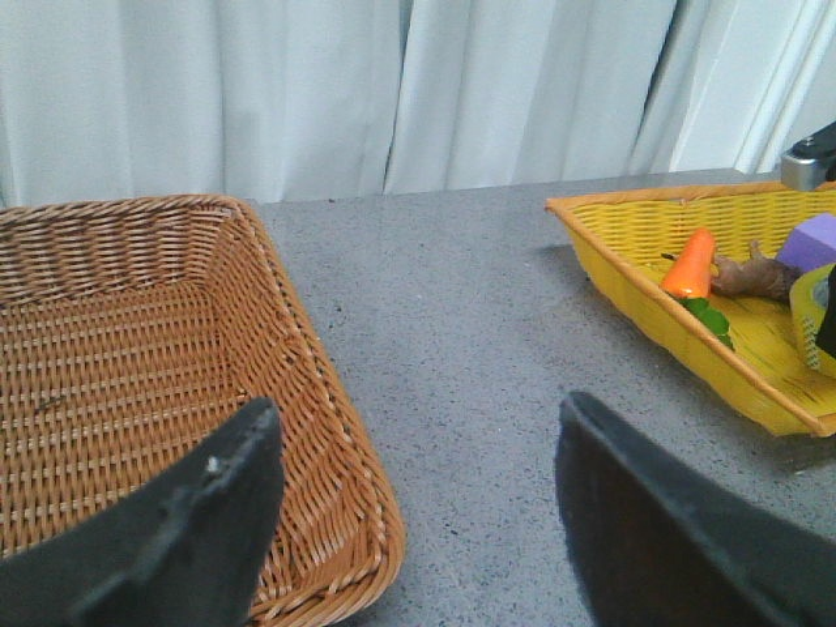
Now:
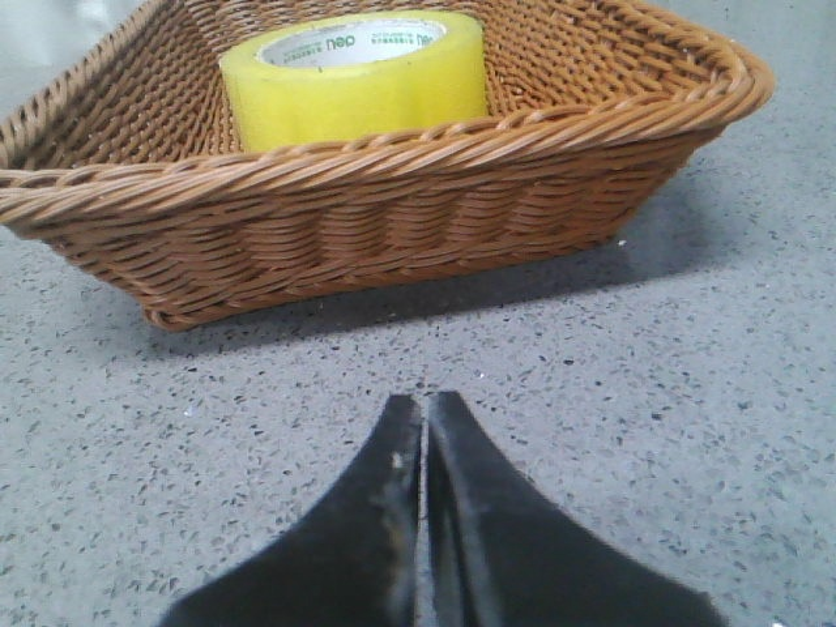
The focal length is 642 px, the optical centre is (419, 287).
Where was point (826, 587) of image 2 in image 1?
out of view
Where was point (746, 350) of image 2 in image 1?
out of view
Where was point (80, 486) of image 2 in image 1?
out of view
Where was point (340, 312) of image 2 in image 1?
out of view
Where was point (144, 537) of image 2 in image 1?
out of view
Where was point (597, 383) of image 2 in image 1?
out of view
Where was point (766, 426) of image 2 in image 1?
out of view
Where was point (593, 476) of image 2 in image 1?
out of view
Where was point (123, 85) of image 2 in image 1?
out of view
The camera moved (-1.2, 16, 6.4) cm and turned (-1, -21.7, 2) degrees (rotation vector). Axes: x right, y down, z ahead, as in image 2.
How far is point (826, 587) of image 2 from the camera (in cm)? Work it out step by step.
Same point in image 1: out of view, so can't triangulate
Estimated depth ~ 13.4 cm
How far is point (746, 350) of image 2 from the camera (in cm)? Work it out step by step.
Same point in image 1: out of view, so can't triangulate
Estimated depth ~ 19.2 cm
